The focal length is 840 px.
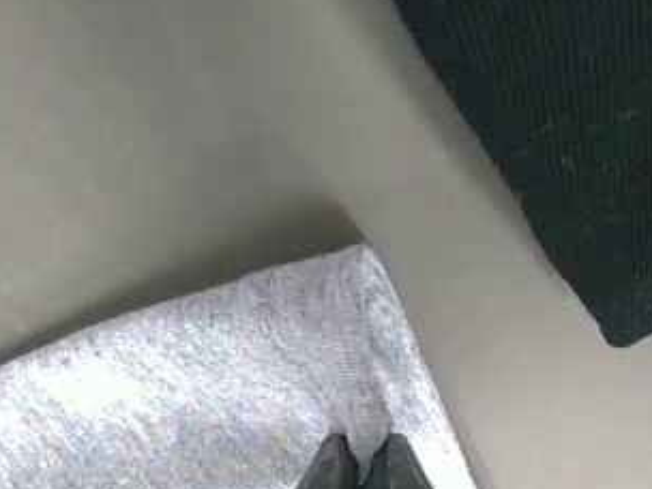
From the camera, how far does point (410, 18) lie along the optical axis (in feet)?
0.236

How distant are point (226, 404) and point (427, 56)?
88 mm

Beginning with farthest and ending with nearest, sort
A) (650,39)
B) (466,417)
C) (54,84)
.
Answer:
(466,417) → (54,84) → (650,39)

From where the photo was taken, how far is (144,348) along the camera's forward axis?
146 millimetres

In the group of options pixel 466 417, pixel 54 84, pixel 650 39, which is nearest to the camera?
pixel 650 39

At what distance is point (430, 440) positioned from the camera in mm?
150

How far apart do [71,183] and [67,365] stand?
0.032 m

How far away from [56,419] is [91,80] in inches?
2.34

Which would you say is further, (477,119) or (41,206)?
(41,206)

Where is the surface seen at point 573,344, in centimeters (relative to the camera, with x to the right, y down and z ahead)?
(4.5, 1.8, 14.9)

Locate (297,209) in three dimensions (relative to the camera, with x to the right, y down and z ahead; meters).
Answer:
(-0.005, -0.006, 0.139)

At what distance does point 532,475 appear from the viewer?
16.0 cm

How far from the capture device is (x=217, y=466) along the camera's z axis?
0.496ft

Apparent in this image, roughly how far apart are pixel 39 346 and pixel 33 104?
0.042 meters

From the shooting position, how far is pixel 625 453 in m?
0.158

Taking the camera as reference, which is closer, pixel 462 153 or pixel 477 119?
pixel 477 119

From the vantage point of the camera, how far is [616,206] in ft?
0.306

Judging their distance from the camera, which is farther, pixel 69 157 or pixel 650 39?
pixel 69 157

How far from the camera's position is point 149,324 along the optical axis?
0.476 feet

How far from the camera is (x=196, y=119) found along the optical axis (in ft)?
0.439

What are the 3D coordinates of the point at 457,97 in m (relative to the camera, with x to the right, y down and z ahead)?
(0.013, -0.014, 0.080)

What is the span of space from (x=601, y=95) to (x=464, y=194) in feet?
0.197
